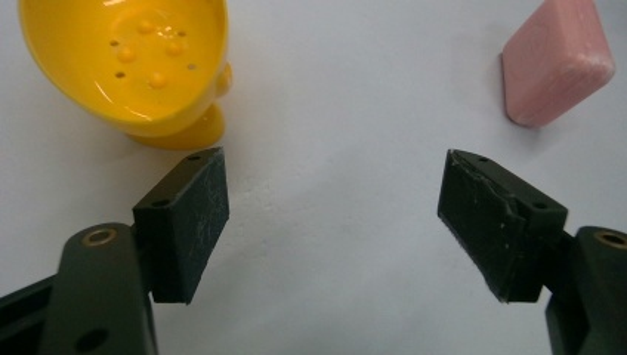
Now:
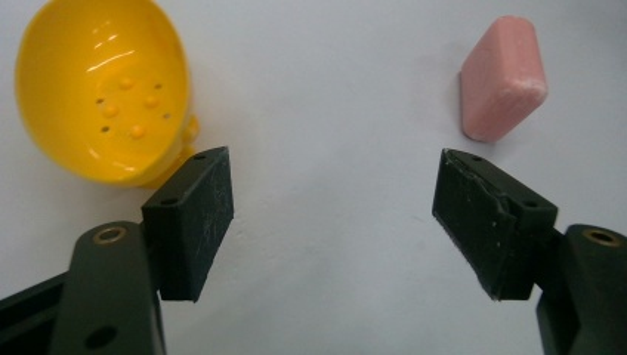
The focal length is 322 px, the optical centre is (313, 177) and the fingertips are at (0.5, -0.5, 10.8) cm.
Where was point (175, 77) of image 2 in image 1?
[201, 26]
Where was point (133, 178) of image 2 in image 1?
[150, 129]
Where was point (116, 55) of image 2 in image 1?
out of view
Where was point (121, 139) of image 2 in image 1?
[139, 87]
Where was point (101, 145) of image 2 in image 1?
[114, 91]
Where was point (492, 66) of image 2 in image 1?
[550, 42]
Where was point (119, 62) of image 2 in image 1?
[139, 2]
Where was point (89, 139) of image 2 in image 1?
[101, 84]
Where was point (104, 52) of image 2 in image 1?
out of view
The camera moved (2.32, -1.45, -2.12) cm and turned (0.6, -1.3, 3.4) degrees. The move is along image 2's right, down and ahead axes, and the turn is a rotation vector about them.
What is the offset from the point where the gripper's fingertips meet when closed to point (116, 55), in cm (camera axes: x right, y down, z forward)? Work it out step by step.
Match in image 1: out of view, so can't triangulate
Depth ≈ 18.6 cm
Right of the camera = (x - centre x) · depth / focal length = (116 - 313) · 18.6 / 322 = -11.4 cm
Down from the camera = (y - centre y) · depth / focal length = (55 - 177) · 18.6 / 322 = -7.0 cm
Offset = (right, down, depth) - fingertips = (-11.4, -7.0, 18.6) - (0.5, -0.5, 10.8) = (-11.9, -6.5, 7.8) cm
Between the fingers? no
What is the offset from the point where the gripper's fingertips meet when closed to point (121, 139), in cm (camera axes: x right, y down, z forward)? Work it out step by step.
Match in image 1: (139, 87)
Lens distortion: small
Without the rotation = (139, 87) rotated by (-0.6, 1.3, -3.4) degrees = (144, 102)
Shift in y = 102 - 139 = -37 px
Pixels from centre = 102 - 177 = -75 px
Depth = (focal length · move down - pixels from centre · move ahead) / shift = (322 · (-1.45) - (-75) · (-2.12)) / (-37) = (-466.9 - 159) / (-37) = -625.9 / (-37) = 16.9 cm
Right of the camera = (x - centre x) · depth / focal length = (121 - 313) · 16.9 / 322 = -10.1 cm
Down from the camera = (y - centre y) · depth / focal length = (139 - 177) · 16.9 / 322 = -2.0 cm
Offset = (right, down, depth) - fingertips = (-10.1, -2.0, 16.9) - (0.5, -0.5, 10.8) = (-10.6, -1.5, 6.1) cm
Between the fingers? no
